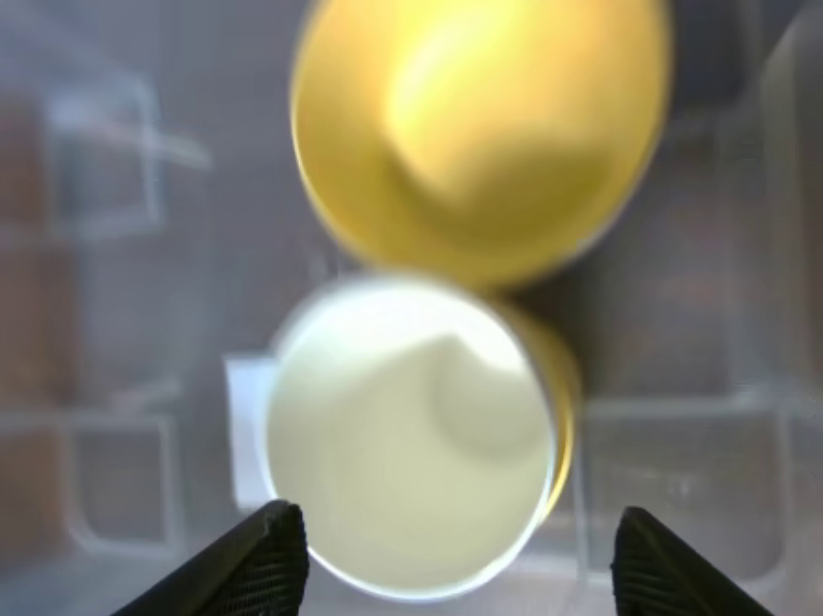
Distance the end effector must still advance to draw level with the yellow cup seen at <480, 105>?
175 mm or so.
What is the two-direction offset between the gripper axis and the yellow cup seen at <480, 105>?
Go 10 mm to the right and 55 mm up.
